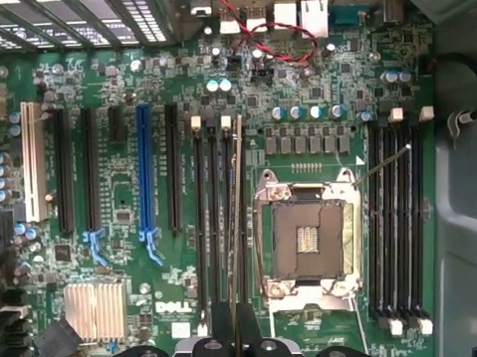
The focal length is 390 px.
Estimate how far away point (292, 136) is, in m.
0.28
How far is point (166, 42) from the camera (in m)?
0.28
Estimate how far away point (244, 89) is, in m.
0.28
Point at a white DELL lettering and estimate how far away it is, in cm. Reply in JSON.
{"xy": [174, 305], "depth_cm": 29.6}
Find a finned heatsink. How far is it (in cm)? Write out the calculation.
Pixel: (95, 310)
Edge pixels: (64, 310), (125, 310)
Apparent size = 125 − 64 = 61 px
Physical size ≈ 4.7 cm
Distance from the camera = focal length × physical size ÷ apparent size = 390 × 4.7 ÷ 61 = 30.0 cm
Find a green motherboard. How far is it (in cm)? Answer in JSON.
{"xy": [313, 75], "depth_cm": 28.2}
